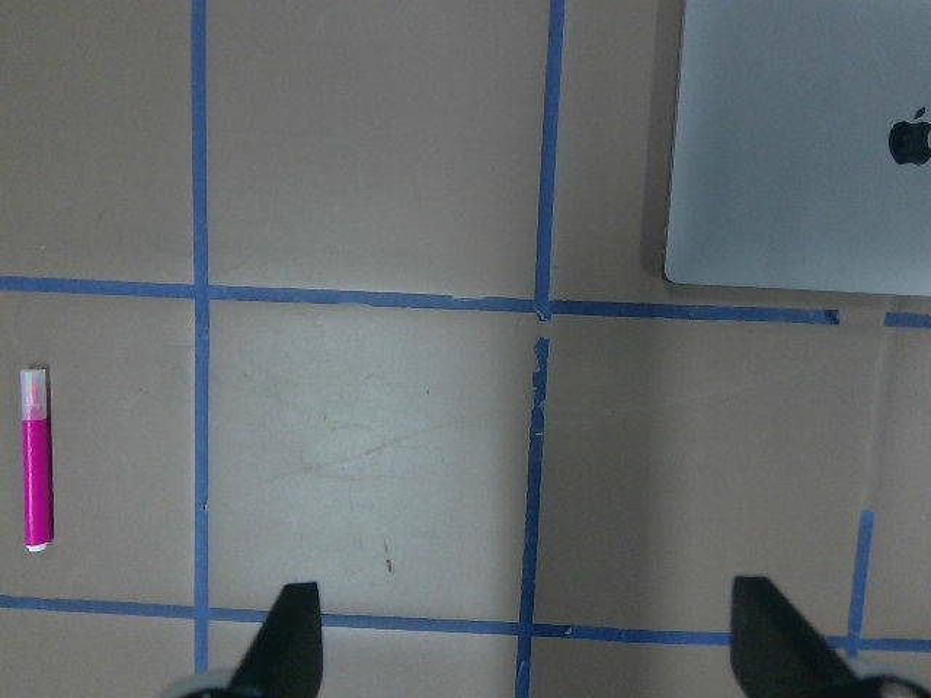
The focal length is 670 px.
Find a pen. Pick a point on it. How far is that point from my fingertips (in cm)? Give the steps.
Where the fingertips would meet: at (521, 593), depth ≈ 16.0 cm
Pen: at (37, 458), depth ≈ 48.2 cm
Ahead = object depth − fingertip depth = 48.2 − 16.0 = 32.2 cm
Right of the fingertips ≈ -32.2 cm
Down from the fingertips ≈ 1.9 cm
Distance = √(ahead² + right² + down²) = √(32.2² + (-32.2)² + 1.9²) = 45.6 cm
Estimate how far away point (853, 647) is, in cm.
49.6
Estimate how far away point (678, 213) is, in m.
0.455
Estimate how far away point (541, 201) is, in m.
0.463
